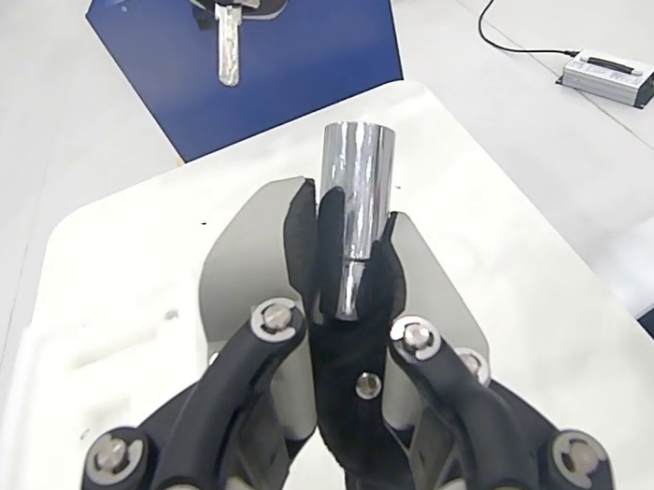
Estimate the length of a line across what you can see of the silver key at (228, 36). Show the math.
True span ≈ 3.0 cm
Endpoints: (228, 7), (228, 85)
Apparent span = 85 - 7 = 78 px
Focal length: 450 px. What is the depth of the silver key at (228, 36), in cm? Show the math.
Depth = focal length · true span / apparent span = 450 · 3.0 / 78 = 17.3 cm
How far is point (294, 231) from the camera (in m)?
0.107
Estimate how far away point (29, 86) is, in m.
2.522
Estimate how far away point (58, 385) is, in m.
0.433
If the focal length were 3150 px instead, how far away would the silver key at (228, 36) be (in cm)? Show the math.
Depth = focal length · true span / apparent span = 3150 · 3.0 / 78 = 121.2 cm
